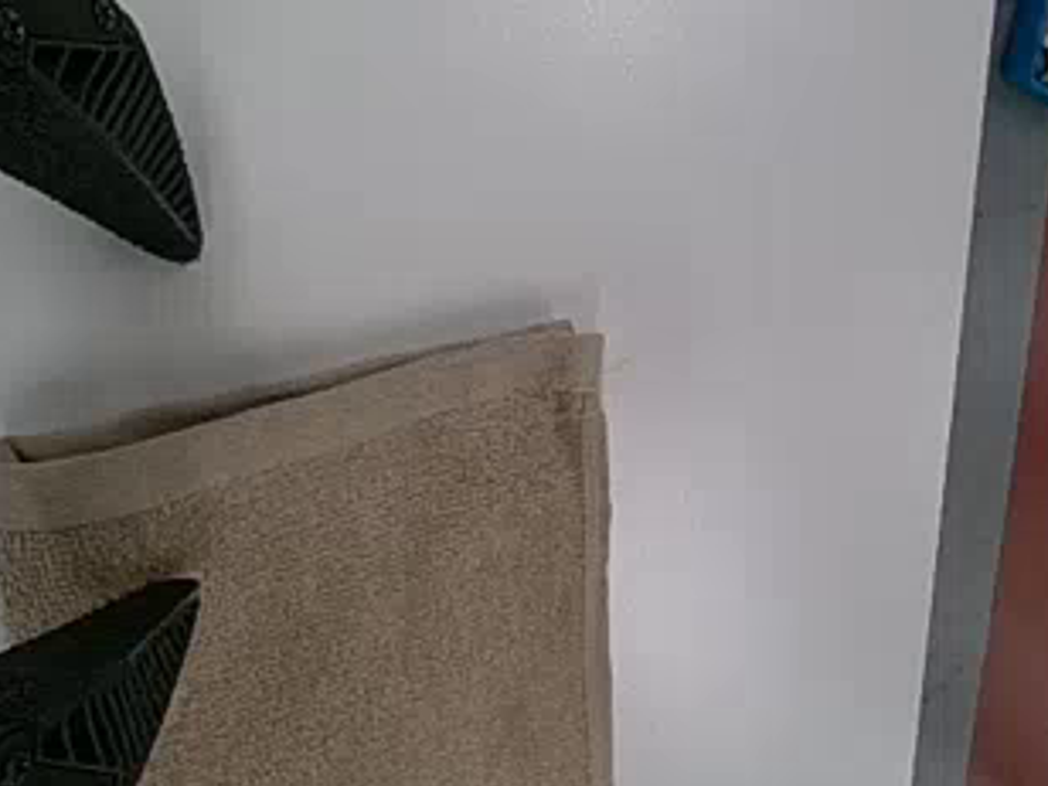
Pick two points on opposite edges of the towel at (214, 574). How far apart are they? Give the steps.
True size ≈ 17.3 cm
Edge pixels: (2, 577), (605, 569)
Apparent size = √((605 - 2)² + (577 - 569)²) = 603 px
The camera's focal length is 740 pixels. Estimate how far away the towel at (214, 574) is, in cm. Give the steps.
Depth = focal length · true size / apparent size = 740 · 17.3 / 603 = 21.2 cm
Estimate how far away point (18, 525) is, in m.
0.171
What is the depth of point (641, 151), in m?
0.225
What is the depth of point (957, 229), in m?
0.295
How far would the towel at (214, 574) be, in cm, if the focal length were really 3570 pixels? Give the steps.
Depth = focal length · true size / apparent size = 3570 · 17.3 / 603 = 102.4 cm
